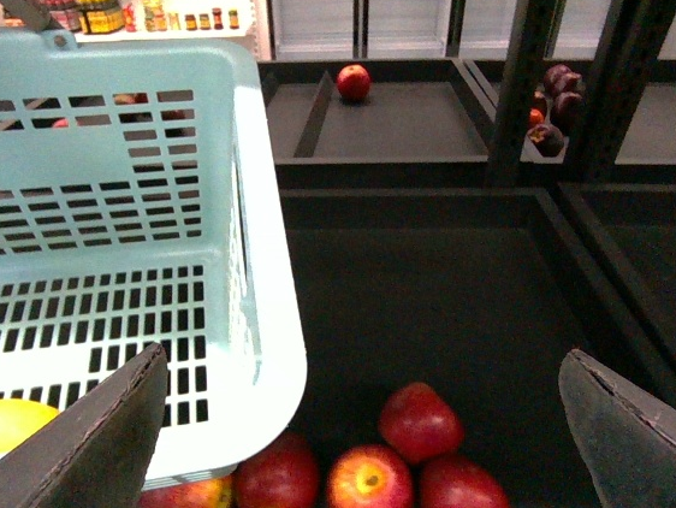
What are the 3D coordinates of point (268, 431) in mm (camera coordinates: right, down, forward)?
(-23, 60, 161)

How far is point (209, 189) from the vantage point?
39.2cm

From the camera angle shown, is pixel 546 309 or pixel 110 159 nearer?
pixel 110 159

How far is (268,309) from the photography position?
0.655ft

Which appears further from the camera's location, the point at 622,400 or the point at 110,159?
the point at 110,159

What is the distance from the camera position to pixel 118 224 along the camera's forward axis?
40.4 centimetres

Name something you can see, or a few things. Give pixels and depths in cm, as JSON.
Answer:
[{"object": "apples", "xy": [420, 420], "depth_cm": 44.2}]

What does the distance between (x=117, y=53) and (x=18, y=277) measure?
0.234m

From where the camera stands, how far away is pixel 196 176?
0.386 meters

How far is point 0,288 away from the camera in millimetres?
411

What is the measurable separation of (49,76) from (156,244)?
0.162m

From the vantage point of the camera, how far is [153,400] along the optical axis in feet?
0.294

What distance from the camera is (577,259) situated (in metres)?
0.689

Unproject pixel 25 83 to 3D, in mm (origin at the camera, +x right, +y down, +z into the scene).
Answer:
(-208, -114, 312)

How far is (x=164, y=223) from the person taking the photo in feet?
1.353

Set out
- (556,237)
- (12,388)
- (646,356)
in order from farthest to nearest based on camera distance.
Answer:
(556,237)
(646,356)
(12,388)

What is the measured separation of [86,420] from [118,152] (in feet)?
1.064

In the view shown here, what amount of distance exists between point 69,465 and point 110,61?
1.025ft
